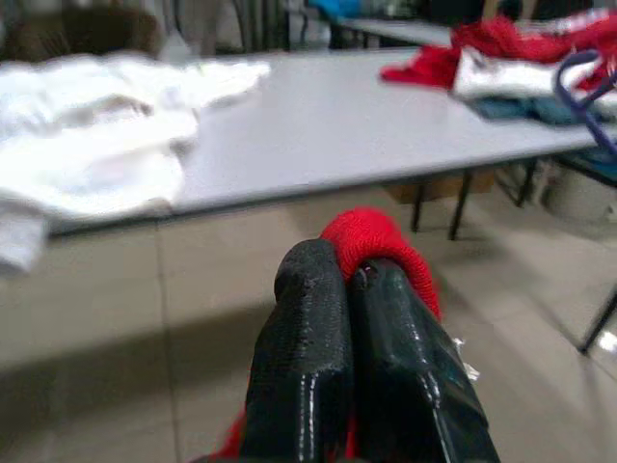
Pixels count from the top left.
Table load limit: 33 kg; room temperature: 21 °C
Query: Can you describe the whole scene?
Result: A black two-fingered gripper is pinching red knitted-looking fabric above a tiled floor. Behind it stands a light-coloured table with white cloth on one side and a pile of red, white and teal cloth on the other. The background is blurry, with other furniture and objects partly in view.
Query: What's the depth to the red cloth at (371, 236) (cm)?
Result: 8.2 cm
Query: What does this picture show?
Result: A dark gripper holds a piece of red fabric in front of a pale table with piles of cloth on it.
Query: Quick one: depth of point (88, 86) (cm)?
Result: 48.0 cm
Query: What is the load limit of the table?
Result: 33 kg
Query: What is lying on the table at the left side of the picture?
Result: It is a heap of white cloth.
